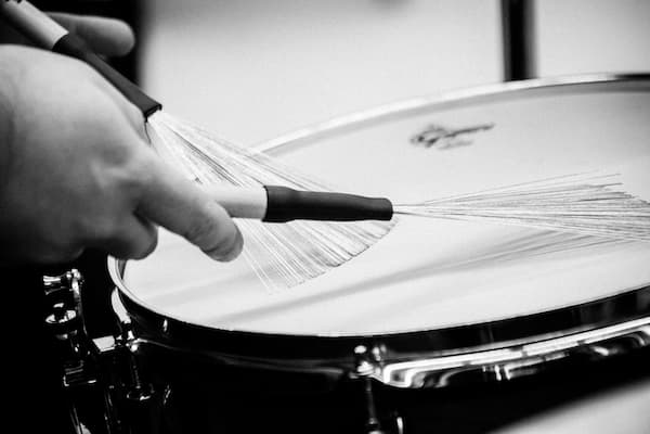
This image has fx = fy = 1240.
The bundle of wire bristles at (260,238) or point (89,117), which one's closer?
point (89,117)

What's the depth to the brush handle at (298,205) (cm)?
55.3 centimetres

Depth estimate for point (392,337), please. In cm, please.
51.4 centimetres

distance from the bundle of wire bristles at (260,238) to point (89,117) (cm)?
13.8 centimetres

